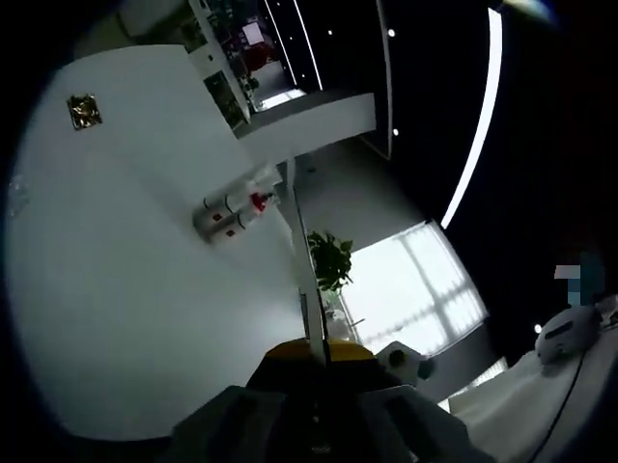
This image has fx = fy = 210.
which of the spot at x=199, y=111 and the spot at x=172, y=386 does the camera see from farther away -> The spot at x=199, y=111.
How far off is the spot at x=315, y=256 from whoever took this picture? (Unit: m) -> 1.21 meters.
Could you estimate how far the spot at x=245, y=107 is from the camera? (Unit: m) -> 2.09 meters.
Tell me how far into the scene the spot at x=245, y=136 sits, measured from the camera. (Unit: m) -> 2.32 meters.
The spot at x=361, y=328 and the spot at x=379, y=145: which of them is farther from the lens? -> The spot at x=379, y=145.
